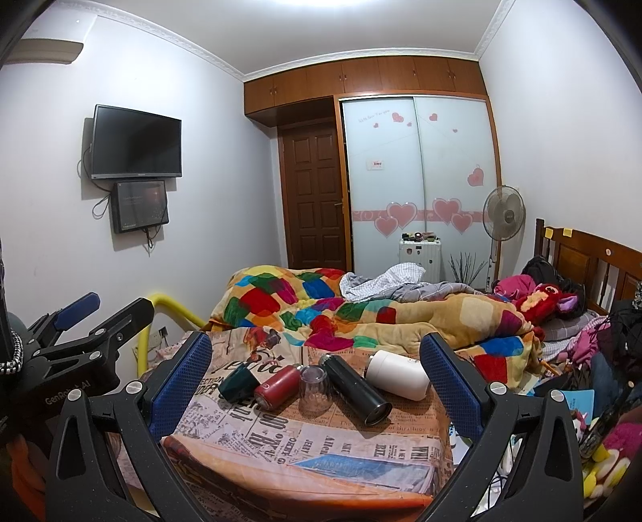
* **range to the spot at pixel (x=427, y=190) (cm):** 204.8
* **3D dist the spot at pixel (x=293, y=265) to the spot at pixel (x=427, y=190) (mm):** 1980
